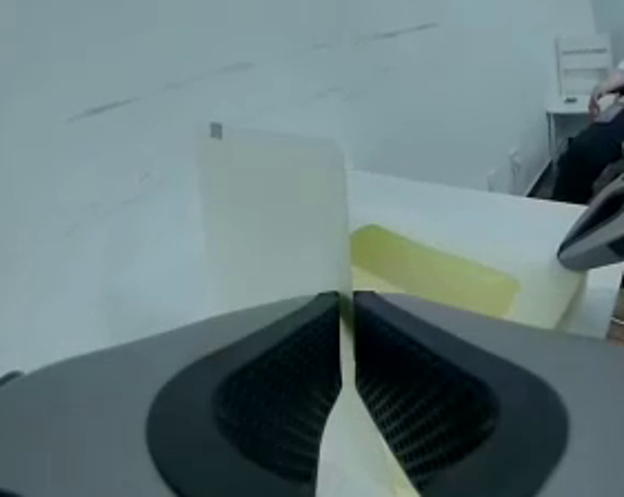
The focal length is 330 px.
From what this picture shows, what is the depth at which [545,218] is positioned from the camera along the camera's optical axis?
0.458 metres

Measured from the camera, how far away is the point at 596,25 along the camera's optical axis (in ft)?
4.444

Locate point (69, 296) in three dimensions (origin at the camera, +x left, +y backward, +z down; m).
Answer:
(0.410, -0.541, 0.106)

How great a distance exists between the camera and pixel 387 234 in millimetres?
456

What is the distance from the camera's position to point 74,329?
55.9 cm

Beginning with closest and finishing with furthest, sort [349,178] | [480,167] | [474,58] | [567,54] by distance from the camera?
[349,178]
[474,58]
[480,167]
[567,54]

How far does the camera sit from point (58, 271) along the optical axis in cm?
51.7

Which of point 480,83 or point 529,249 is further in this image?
point 480,83

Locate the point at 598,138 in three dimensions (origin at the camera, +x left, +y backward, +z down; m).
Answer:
(-1.176, -1.051, -0.361)

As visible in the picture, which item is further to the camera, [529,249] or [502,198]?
[502,198]

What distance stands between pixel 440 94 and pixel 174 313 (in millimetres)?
979

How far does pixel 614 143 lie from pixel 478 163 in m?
0.598

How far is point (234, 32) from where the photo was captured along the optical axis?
0.538 m

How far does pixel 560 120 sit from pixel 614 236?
2.072 m

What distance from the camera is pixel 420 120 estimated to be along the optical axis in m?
0.937

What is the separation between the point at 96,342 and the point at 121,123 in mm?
396

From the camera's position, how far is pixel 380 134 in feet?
2.785

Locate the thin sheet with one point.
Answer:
[274, 209]
